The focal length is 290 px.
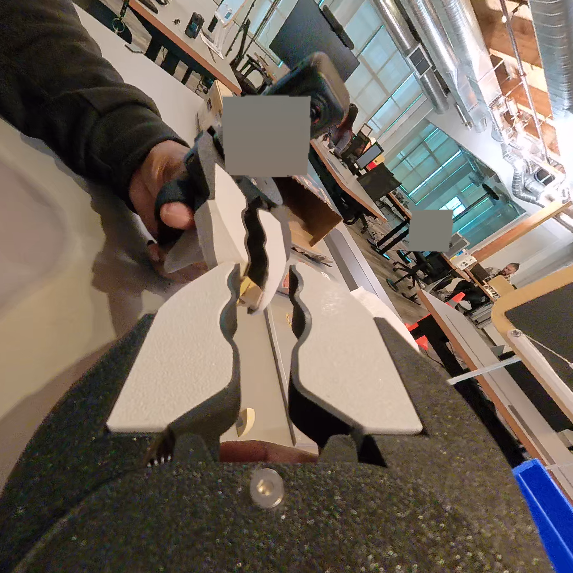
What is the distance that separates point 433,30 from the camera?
4.712m

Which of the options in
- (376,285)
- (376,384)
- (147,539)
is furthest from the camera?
(376,285)

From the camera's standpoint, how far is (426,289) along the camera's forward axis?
4263 millimetres

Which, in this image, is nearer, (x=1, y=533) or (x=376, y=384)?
(x=1, y=533)

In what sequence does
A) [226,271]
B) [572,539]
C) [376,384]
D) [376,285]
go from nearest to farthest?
1. [376,384]
2. [226,271]
3. [572,539]
4. [376,285]

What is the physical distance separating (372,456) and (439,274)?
4.949 m

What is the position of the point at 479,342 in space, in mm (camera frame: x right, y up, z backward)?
(1258, -371, -2007)

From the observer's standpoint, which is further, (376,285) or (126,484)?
(376,285)

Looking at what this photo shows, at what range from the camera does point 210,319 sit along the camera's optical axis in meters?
0.091

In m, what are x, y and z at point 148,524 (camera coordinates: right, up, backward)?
(-0.021, -0.037, -0.044)

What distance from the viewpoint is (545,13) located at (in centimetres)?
262.2

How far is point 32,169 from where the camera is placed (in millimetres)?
234

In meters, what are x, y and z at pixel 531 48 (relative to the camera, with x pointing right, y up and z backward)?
(3.356, 3.269, -4.287)

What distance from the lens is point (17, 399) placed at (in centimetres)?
14.1

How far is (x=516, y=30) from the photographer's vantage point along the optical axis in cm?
433.5

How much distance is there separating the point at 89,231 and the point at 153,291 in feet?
0.240

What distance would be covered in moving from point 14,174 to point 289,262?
0.969 feet

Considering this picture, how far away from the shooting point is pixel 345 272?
2.045 feet

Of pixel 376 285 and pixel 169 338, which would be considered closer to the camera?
pixel 169 338

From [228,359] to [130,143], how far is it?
24.7cm

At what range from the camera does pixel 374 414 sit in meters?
0.067

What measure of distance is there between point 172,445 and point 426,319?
1925mm

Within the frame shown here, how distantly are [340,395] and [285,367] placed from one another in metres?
0.237
